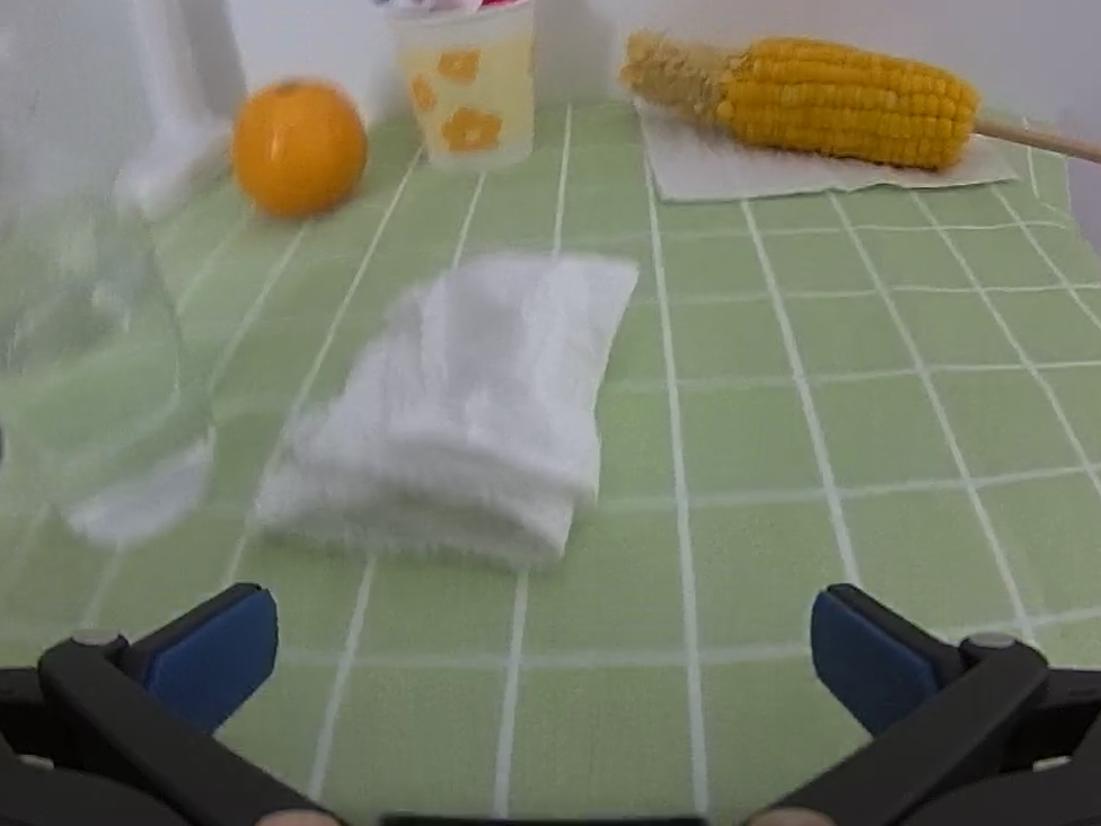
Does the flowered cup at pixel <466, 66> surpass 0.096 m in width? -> No
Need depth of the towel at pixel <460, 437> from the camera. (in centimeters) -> Close to 18.6 cm.
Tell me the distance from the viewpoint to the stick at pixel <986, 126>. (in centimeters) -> Its depth is about 34.0 cm.
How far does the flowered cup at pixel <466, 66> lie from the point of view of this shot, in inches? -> That's 13.3 in.
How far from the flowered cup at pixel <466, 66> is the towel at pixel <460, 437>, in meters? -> About 0.210 m apart.
